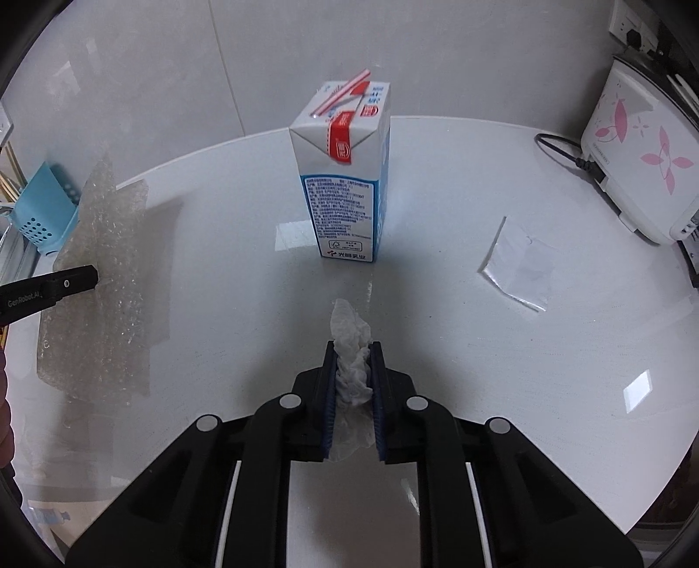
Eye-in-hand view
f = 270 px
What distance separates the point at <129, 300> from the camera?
The camera is 183 millimetres from the point at <129, 300>.
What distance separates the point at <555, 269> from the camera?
The camera is 189 millimetres from the point at <555, 269>.
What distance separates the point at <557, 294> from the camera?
The camera is 180 millimetres from the point at <557, 294>.
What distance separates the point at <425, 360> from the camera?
The camera is 161 millimetres from the point at <425, 360>.
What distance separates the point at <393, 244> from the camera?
The camera is 201 millimetres from the point at <393, 244>.
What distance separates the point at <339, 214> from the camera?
The camera is 156 millimetres from the point at <339, 214>.
